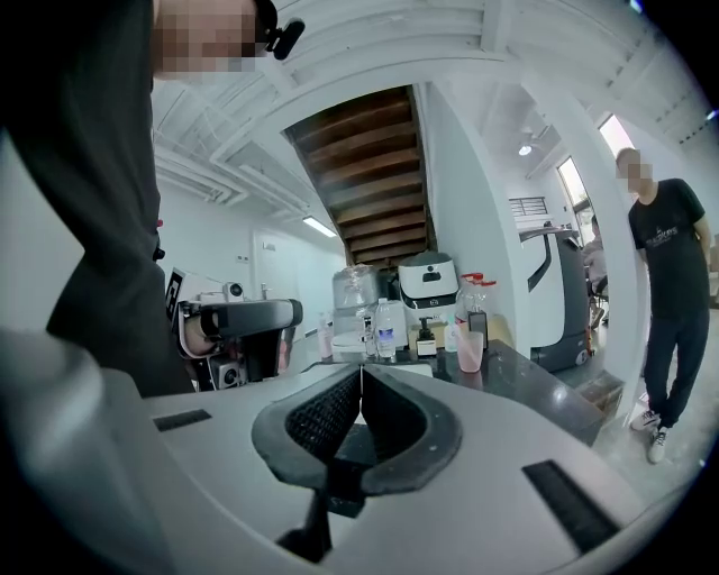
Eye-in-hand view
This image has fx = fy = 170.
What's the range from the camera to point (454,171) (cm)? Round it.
Close to 113 centimeters.
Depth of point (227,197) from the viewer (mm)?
1758 millimeters from the camera.
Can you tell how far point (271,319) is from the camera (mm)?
The camera is 133 millimeters from point (271,319).
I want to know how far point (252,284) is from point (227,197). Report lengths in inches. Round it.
That's roughly 51 inches.
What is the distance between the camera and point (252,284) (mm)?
The camera is 2303 millimeters from point (252,284).
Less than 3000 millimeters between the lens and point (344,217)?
yes
